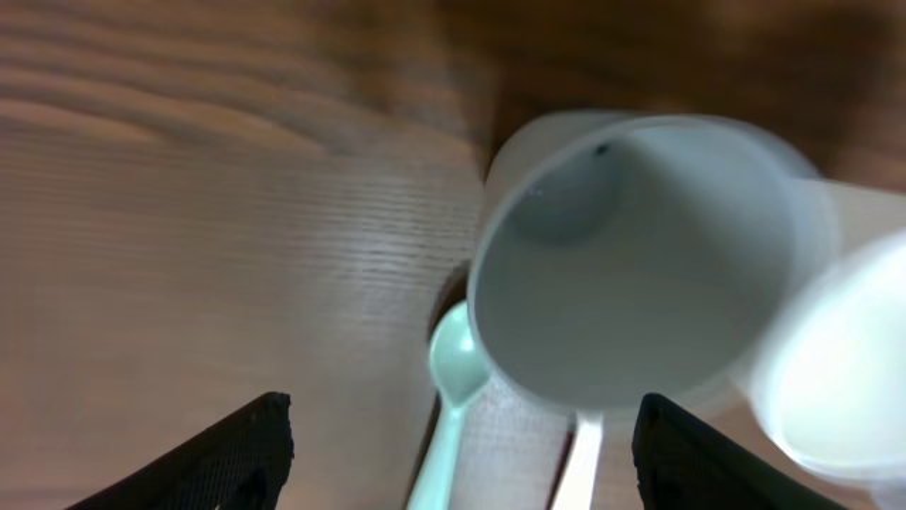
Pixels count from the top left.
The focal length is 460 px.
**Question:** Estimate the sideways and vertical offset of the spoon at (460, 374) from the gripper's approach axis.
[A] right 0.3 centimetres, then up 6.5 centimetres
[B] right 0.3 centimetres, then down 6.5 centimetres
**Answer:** [B]

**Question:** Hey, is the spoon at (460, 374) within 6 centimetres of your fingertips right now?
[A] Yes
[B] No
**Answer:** [B]

